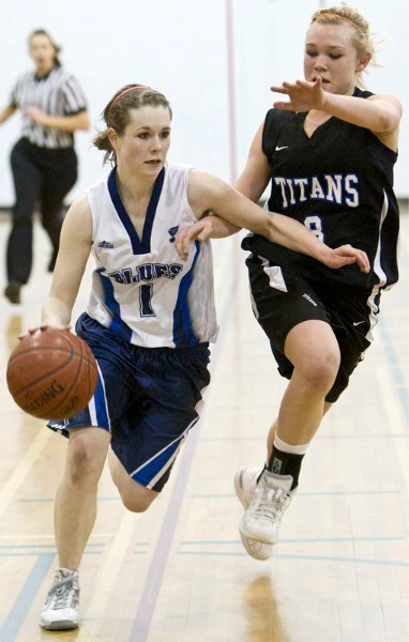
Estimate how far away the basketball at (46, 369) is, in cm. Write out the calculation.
Opposite edges: (49, 328), (49, 421)
Actual span ≈ 26.4 cm
Apparent span = 421 - 328 = 93 px
Focal length ≈ 2330 px
Depth = focal length × actual span / apparent span = 2330 × 26.4 / 93 = 661.4 cm
